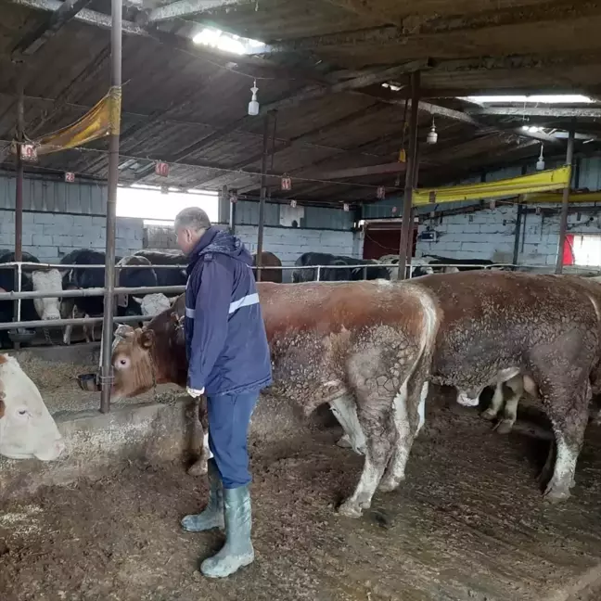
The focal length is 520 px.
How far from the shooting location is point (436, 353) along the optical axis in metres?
3.94

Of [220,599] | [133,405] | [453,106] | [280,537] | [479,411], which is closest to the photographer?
[220,599]

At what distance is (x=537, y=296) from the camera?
3.87 m

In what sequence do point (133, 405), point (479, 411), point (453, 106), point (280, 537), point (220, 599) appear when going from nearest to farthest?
point (220, 599) → point (280, 537) → point (133, 405) → point (479, 411) → point (453, 106)

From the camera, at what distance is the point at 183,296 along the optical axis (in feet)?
12.8

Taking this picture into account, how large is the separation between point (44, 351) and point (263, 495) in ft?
11.5

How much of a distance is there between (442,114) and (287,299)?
7.10 meters

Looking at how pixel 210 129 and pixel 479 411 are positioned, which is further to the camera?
pixel 210 129

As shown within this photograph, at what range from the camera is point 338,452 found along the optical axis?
14.3 ft

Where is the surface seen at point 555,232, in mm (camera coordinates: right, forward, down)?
(7445, 15273, -1994)

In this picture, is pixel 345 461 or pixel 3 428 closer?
pixel 3 428

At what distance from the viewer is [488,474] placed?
4.07 meters

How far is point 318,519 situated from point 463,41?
16.3 feet

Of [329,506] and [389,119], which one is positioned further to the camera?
[389,119]

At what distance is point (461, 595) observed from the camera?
8.46ft

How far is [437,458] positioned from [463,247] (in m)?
14.4

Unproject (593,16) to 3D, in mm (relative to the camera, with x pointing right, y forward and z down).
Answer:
(2486, 4438, -2415)

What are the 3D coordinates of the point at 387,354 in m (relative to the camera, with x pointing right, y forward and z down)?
(0.56, 3.39, 0.35)

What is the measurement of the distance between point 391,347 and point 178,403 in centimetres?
179

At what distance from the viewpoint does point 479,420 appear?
5.30 m

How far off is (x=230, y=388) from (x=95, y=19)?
226 inches

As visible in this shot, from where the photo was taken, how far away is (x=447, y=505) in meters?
3.53

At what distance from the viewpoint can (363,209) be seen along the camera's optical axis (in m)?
20.2
